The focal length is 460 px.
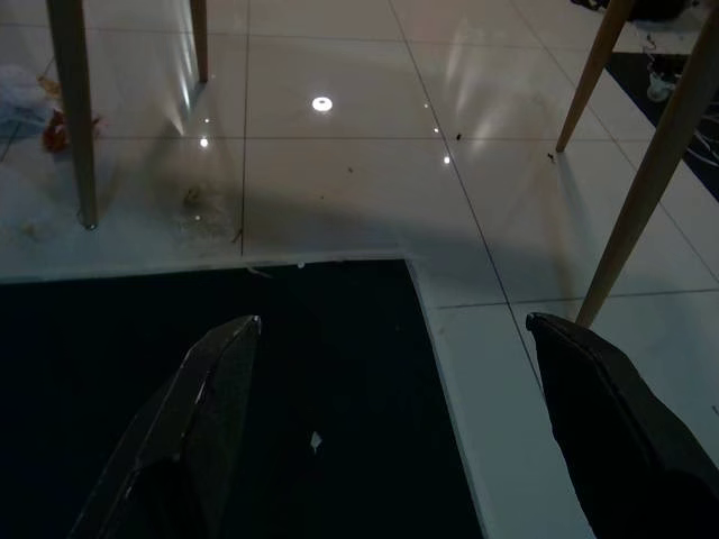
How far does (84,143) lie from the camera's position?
0.882 meters

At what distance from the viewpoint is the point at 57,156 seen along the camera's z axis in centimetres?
114.7

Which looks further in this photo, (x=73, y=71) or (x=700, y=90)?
(x=73, y=71)

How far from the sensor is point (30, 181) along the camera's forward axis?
3.565 feet

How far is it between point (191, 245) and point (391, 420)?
567mm

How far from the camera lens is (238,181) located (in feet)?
3.794

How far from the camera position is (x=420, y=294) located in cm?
100.1

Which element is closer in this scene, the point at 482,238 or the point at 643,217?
the point at 643,217

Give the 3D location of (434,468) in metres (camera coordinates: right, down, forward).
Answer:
(0.123, 0.339, 0.777)

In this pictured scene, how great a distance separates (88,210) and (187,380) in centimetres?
107.6

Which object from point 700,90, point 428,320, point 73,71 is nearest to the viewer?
point 700,90

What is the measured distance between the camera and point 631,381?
80 mm

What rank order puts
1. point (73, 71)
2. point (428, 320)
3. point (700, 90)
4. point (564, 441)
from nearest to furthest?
point (564, 441)
point (700, 90)
point (73, 71)
point (428, 320)

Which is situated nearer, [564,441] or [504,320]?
[564,441]

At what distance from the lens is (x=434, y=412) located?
2.749 feet

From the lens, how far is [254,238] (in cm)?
104.8

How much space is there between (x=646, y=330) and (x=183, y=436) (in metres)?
1.156

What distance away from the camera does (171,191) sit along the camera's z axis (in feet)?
3.646

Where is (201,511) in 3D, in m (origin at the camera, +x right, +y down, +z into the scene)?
(-0.025, 0.038, 0.072)

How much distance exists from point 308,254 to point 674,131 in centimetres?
69.9

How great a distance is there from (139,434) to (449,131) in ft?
4.636

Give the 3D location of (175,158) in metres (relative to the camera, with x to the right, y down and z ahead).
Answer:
(-0.475, -0.276, 1.185)

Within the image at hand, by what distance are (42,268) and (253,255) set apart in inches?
16.49
